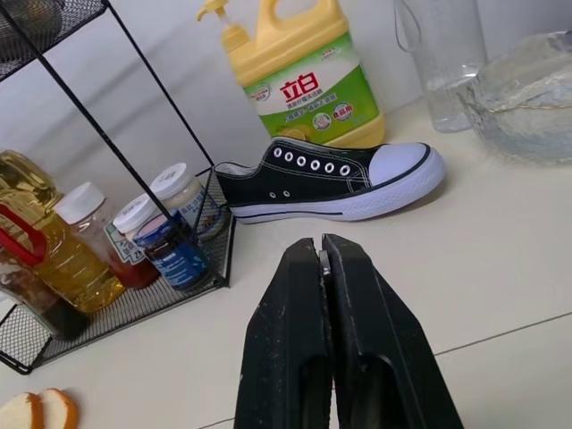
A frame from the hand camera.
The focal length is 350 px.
Determine whether the spot at [277, 211] is located at a distance greater than 20 centimetres from the camera. True or false?
=> True.
The spot at [148, 287] or the spot at [554, 57], which one's closer?
=> The spot at [554, 57].
How far away does the spot at [480, 164] sit from the point where this was shot?
=> 34.6 centimetres.
The spot at [16, 117] — depth?
=> 53.9 centimetres.
What's the camera's distance to the spot at [138, 246]?
=> 38.1 centimetres.
